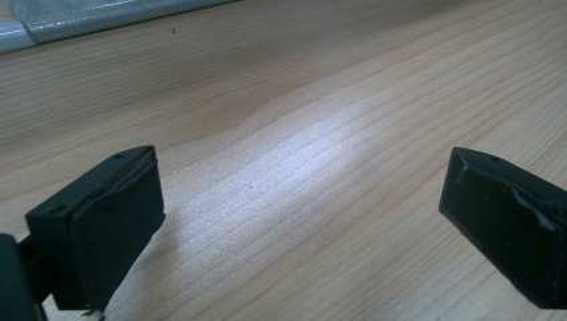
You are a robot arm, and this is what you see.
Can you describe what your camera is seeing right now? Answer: I see my two dark gripper fingers open over a bare, light wood-grain surface, with a shiny grey strip along the far edge at the upper left.
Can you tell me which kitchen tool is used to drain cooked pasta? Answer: A colander
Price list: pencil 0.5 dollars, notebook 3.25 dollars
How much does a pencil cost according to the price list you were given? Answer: A pencil costs 0.5 dollars.
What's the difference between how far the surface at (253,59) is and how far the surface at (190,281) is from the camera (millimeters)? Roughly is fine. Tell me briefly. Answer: The extra depth of the surface at (253,59) over the surface at (190,281) is 57mm.
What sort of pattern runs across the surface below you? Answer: It has a wood-grain pattern of fine, streaky lines.
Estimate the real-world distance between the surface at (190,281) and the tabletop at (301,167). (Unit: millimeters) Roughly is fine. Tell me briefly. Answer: The tabletop at (301,167) lies at a distance from the surface at (190,281) of about 65mm.
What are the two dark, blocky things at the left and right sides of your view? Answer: My gripper's fingers
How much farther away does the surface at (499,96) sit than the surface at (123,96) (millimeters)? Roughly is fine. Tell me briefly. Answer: The difference in camera distance, the surface at (499,96) minus the surface at (123,96), is 53mm.
